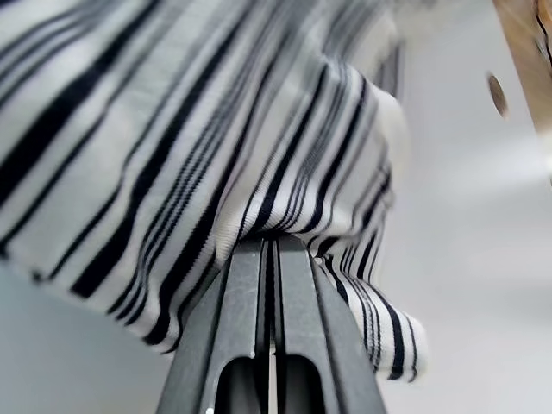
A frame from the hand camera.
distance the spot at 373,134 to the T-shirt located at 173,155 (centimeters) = 8
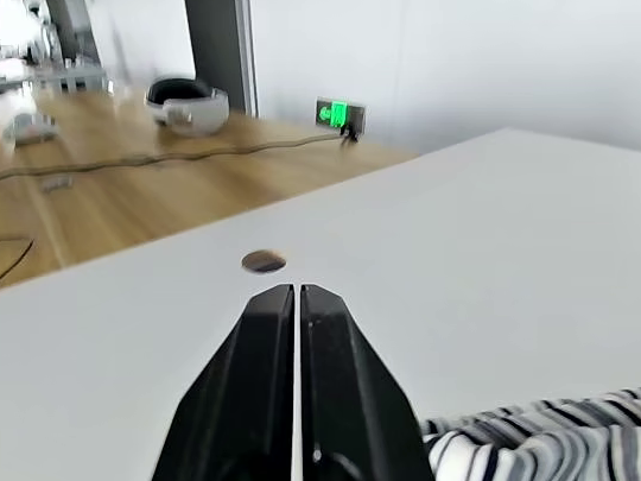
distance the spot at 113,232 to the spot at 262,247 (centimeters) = 20
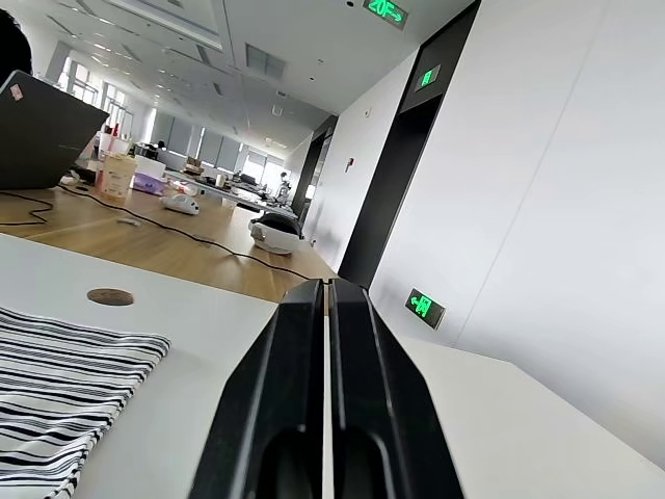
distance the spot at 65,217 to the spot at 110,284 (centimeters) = 32
